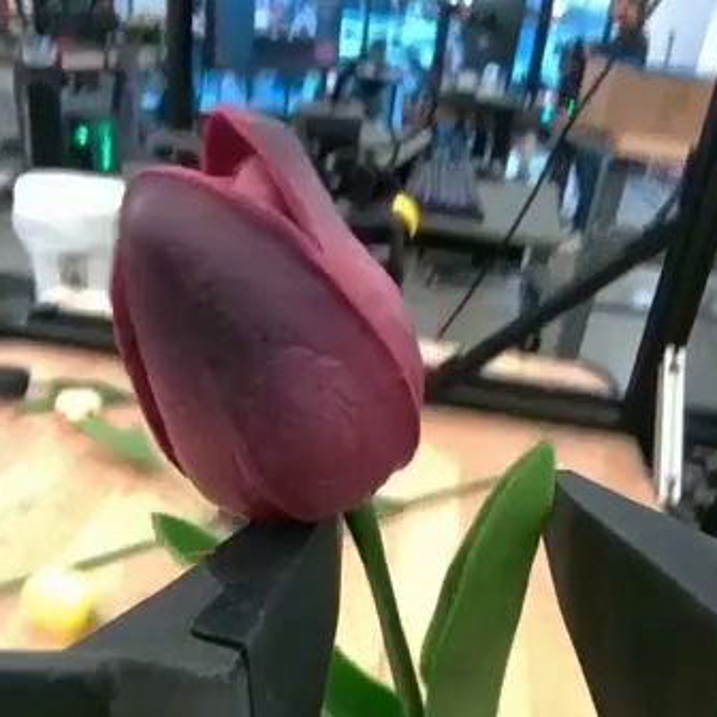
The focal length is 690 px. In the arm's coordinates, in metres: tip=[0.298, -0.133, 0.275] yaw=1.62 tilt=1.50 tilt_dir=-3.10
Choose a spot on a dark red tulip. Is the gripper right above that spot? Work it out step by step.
Dark red tulip: pixel (267, 344)
Where the gripper would land: below the image
Offset right in the image ≈ -0.028 m
Offset up in the image ≈ -0.018 m (measured in the arm's xy plane; from this camera angle, the point appears above the landing spot)
Image right, in the arm's axes = (cos(yaw), sin(yaw)) = (cos(1.62), sin(1.62)) = (-0.049, 0.999)
Image up, in the arm's axes = (-sin(yaw), cos(yaw)) = (-0.999, -0.049)
Move = offset right * image right + offset up * image up = -0.028 * (-0.049, 0.999) + (-0.018) * (-0.999, -0.049) = (0.019, -0.027) m
Target = tip + move = (0.298, -0.133) + (0.019, -0.027) = (0.317, -0.160) m
Length of the move = sqrt(0.019^2 + (-0.027)^2) = 0.033 m
Lined up (within 0.02 m)? 0.033 >= 0.02, so no
